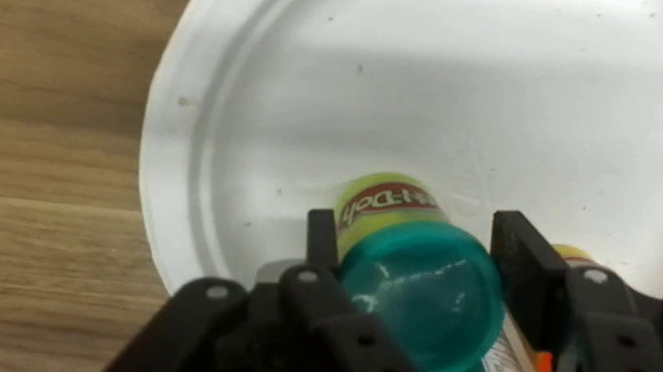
what is distance of the green-lidded Play-Doh container at x=424, y=292 to the camera
In metres, please.
=> By my estimate, the green-lidded Play-Doh container at x=424, y=292 is 0.159 m from the camera.
How far apart are pixel x=446, y=128 and the green-lidded Play-Doh container at x=424, y=292 in real space, point to point (metres)?
=> A straight line from pixel x=446, y=128 to the green-lidded Play-Doh container at x=424, y=292 would be 0.063 m long.
How far is it from pixel x=409, y=251 over to pixel x=461, y=91 (metres)?
=> Straight-line distance, pixel x=409, y=251 to pixel x=461, y=91: 0.064 m.
What's the distance to pixel x=308, y=267 from the camera position (metres)?
=> Pixel x=308, y=267 has a depth from the camera of 0.126 m.
Is the camera more than 0.06 m away from pixel x=409, y=251? True or false?
=> True.
Please estimate how far pixel x=154, y=282 lies from pixel x=308, y=267. In metres, please.
=> The straight-line distance between pixel x=154, y=282 and pixel x=308, y=267 is 0.112 m.
